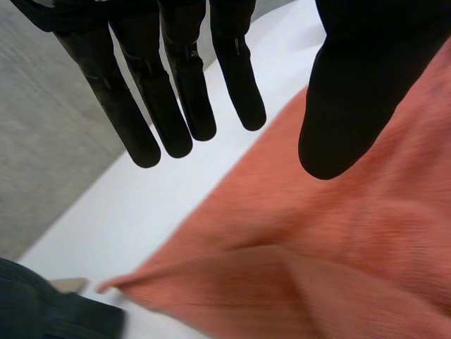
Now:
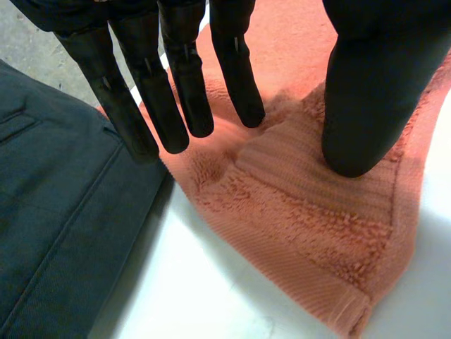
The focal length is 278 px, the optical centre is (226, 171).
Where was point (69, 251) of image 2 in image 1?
out of view
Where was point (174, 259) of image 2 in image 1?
out of view
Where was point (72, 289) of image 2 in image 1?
out of view
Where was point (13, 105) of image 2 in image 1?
out of view
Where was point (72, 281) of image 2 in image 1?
out of view
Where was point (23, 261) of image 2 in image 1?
out of view
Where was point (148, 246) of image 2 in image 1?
out of view
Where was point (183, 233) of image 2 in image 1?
out of view
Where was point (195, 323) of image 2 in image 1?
out of view
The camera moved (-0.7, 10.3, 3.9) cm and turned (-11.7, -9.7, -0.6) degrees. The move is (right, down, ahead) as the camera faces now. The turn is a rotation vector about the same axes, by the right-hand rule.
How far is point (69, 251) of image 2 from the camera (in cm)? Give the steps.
Same point in image 1: out of view, so can't triangulate
Depth by eye ≈ 15.4 cm
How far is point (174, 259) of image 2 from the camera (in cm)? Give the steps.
Same point in image 1: out of view, so can't triangulate
Depth by eye ≈ 18.1 cm
